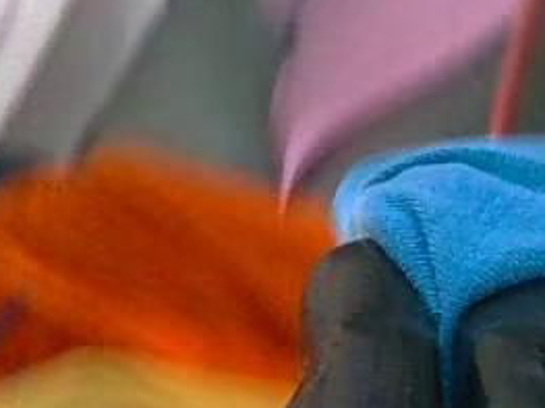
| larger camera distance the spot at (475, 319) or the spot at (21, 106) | the spot at (21, 106) |
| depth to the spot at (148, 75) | 1008 millimetres |
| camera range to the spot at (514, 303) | 78 millimetres |
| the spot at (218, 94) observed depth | 934 millimetres |
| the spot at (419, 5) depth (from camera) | 810 millimetres |
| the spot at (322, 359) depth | 74 millimetres |
